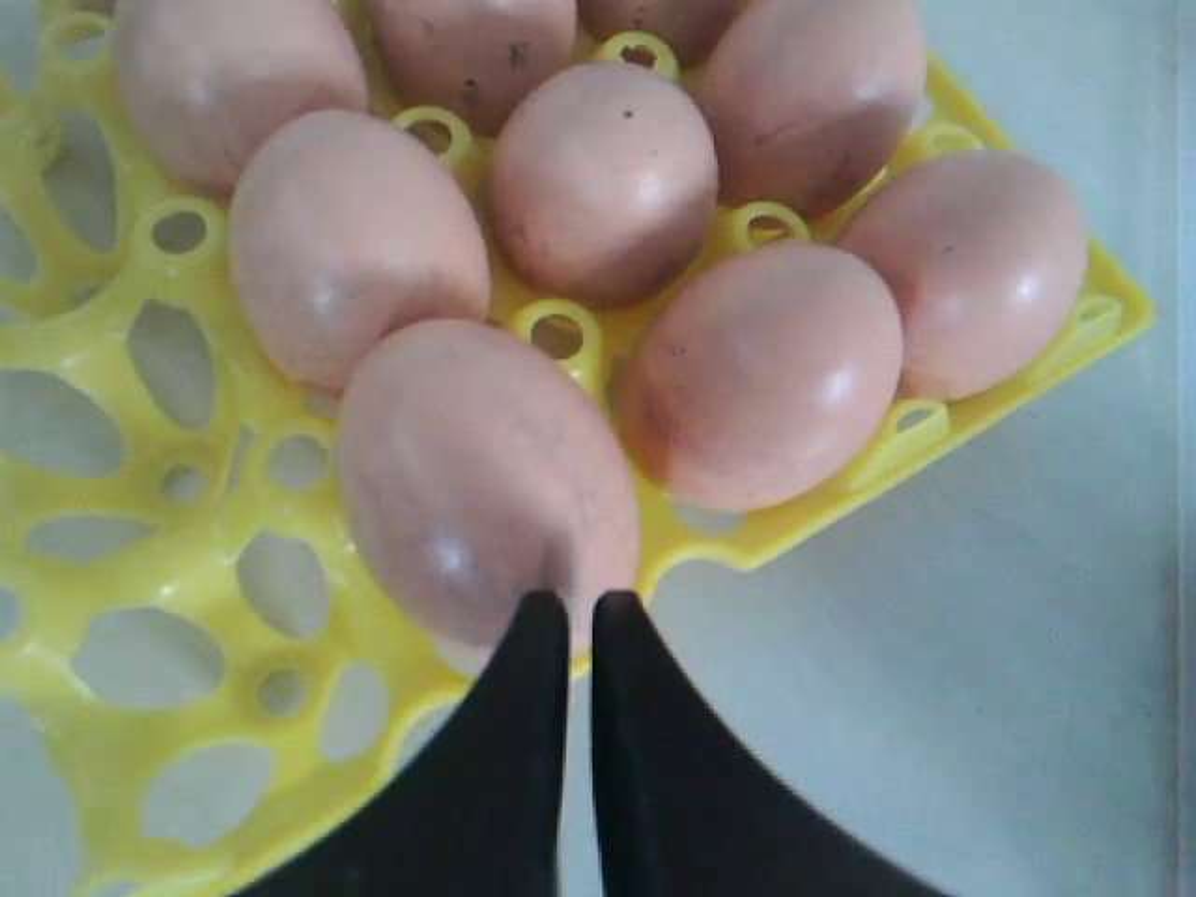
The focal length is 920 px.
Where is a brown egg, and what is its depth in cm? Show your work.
Pixel: (761, 378)
Opposite edges: (657, 484), (870, 271)
Size in pixels = √((870 - 657)² + (484 - 271)²) = 301 px
Physical size ≈ 5.0 cm
Depth = focal length · physical size / size in pixels = 920 · 5.0 / 301 = 15.3 cm
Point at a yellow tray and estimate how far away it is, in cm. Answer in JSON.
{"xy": [189, 569], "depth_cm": 15.4}
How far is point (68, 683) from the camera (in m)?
0.142
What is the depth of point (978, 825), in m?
0.184
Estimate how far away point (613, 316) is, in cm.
17.4
